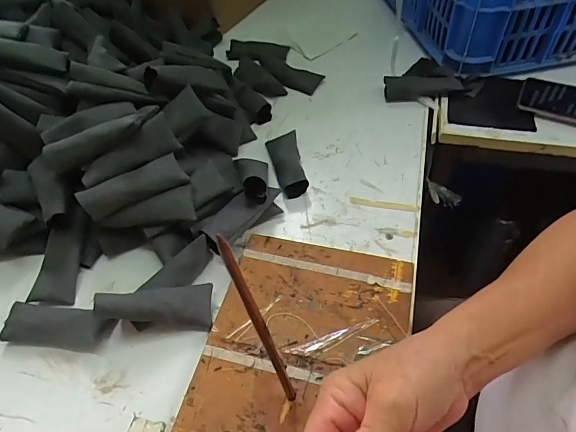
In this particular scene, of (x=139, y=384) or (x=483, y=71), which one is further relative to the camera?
(x=483, y=71)

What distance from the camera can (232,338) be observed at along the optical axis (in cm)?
36.8

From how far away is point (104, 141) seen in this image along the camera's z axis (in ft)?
1.341

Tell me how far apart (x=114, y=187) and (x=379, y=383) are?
12.36 inches

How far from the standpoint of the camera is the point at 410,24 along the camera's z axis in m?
0.643

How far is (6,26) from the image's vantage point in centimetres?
46.8

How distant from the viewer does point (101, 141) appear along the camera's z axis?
409 millimetres

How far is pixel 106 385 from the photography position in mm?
361

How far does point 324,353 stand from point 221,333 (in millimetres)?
98

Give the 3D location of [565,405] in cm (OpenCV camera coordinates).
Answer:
(18.5, 12.6, 26.4)

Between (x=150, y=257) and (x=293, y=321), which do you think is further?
(x=150, y=257)

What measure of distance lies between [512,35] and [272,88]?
0.339 metres

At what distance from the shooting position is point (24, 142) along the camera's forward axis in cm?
46.7

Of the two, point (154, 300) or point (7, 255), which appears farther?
point (7, 255)

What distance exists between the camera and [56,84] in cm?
46.2

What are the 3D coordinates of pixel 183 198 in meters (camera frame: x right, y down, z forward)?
(-0.112, -0.018, 0.426)

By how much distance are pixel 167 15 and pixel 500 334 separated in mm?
694

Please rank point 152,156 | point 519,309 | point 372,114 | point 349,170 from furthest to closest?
point 372,114, point 349,170, point 152,156, point 519,309

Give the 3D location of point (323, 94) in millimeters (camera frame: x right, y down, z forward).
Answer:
(53, -181, 588)

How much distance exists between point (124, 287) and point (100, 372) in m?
0.094

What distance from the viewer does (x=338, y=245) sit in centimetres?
43.6

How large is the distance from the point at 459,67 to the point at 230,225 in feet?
1.318

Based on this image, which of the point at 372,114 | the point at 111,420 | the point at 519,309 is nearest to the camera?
the point at 519,309
